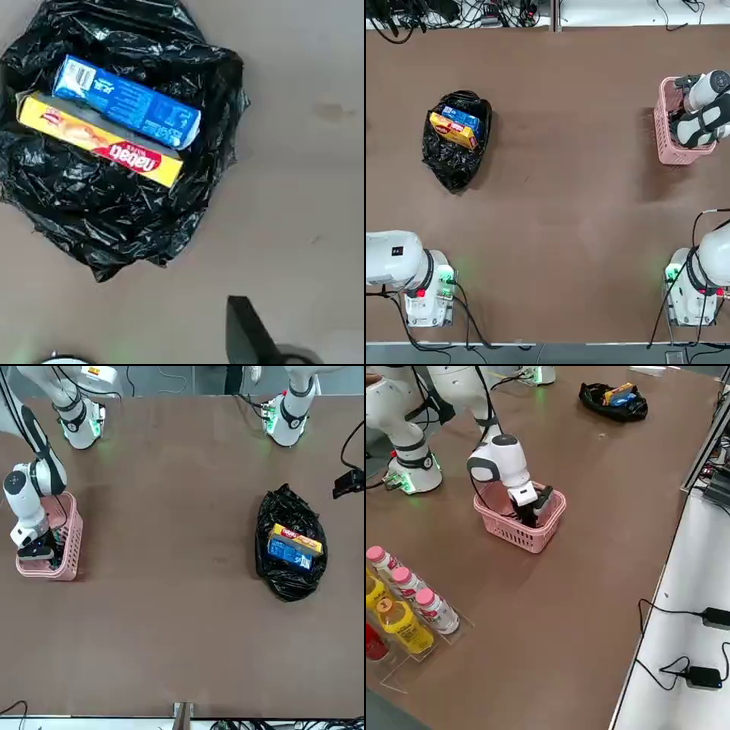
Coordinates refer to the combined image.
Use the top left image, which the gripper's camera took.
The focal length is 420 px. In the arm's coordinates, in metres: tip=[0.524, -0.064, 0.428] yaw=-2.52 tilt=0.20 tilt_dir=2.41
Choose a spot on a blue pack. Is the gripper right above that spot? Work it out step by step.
Blue pack: pixel (125, 101)
Where the gripper would land: (112, 113)
Gap right in the image ≈ 0.016 m
Gap up in the image ≈ 0.013 m
Image right, in the arm's axes = (cos(yaw), sin(yaw)) = (cos(-2.52), sin(-2.52)) = (-0.813, -0.582)
Image up, in the arm's axes = (-sin(yaw), cos(yaw)) = (0.582, -0.813)
Move = gap right × image right + gap up × image up = 0.016 × (-0.813, -0.582) + 0.013 × (0.582, -0.813) = (-0.005, -0.020) m
New position = tip + move = (0.524, -0.064) + (-0.005, -0.020) = (0.519, -0.084) m
Distance to move = √((-0.005)² + (-0.020)²) = 0.021 m
Lined up (within 0.02 m)? 0.021 ≥ 0.02, so no
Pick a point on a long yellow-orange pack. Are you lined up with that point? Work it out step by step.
Long yellow-orange pack: pixel (100, 142)
Where the gripper would land: (112, 113)
Gap right in the image ≈ -0.015 m
Gap up in the image ≈ -0.028 m
Image right, in the arm's axes = (cos(yaw), sin(yaw)) = (cos(-2.52), sin(-2.52)) = (-0.813, -0.582)
Image up, in the arm's axes = (-sin(yaw), cos(yaw)) = (0.582, -0.813)
Move = gap right × image right + gap up × image up = -0.015 × (-0.813, -0.582) + (-0.028) × (0.582, -0.813) = (-0.004, 0.031) m
New position = tip + move = (0.524, -0.064) + (-0.004, 0.031) = (0.520, -0.033) m
Distance to move = √((-0.004)² + 0.031²) = 0.031 m
Lined up (within 0.02 m)? 0.031 ≥ 0.02, so no
